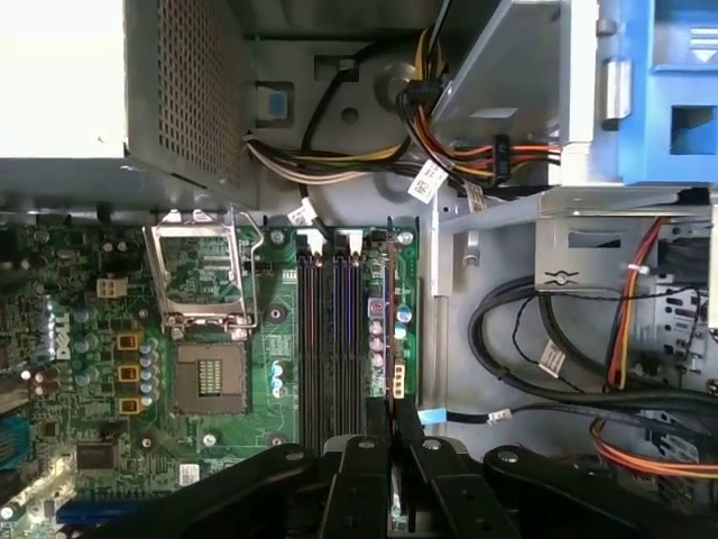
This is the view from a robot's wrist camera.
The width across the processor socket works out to 4.0 centimetres.
